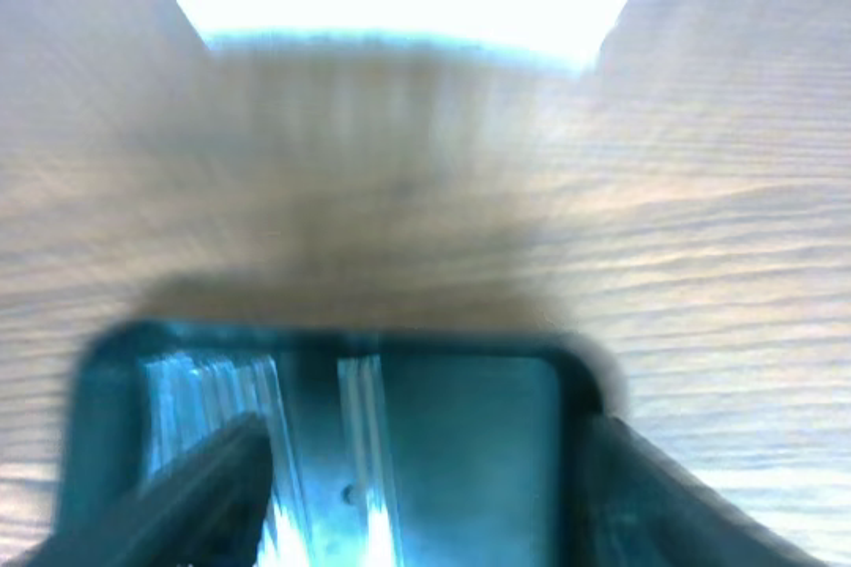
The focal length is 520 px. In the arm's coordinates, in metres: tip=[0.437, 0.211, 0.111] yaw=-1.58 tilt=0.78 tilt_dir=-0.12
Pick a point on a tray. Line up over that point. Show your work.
Tray: at (100, 396)
Going straight down, the gripper lands at: (423, 407)
Error right in the picture ≈ -0.117 m
Error up in the picture ≈ 0.005 m
Picture right, in the arm's axes = (cos(yaw), sin(yaw)) = (cos(-1.58), sin(-1.58)) = (-0.009, -1.000)
Picture up, in the arm's axes = (-sin(yaw), cos(yaw)) = (1.000, -0.009)
Move = error right * picture right + error up * picture up = -0.117 * (-0.009, -1.000) + 0.005 * (1.000, -0.009) = (0.006, 0.117) m
Goal = tip + move = (0.437, 0.211) + (0.006, 0.117) = (0.443, 0.328) m
Distance to move = sqrt(0.006^2 + 0.117^2) = 0.117 m
Already lined up (within 0.02 m)? 0.117 >= 0.02, so no
